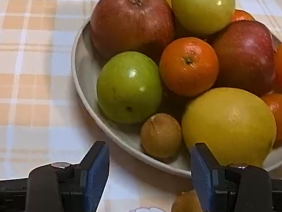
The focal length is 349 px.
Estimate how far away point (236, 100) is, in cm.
20.5
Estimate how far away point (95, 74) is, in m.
0.264
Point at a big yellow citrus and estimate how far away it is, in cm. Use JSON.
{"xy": [228, 128], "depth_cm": 19.6}
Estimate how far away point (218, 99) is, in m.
0.207
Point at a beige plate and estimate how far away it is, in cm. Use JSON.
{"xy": [81, 79], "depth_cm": 24.5}
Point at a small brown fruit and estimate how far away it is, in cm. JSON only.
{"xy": [161, 135], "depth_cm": 21.2}
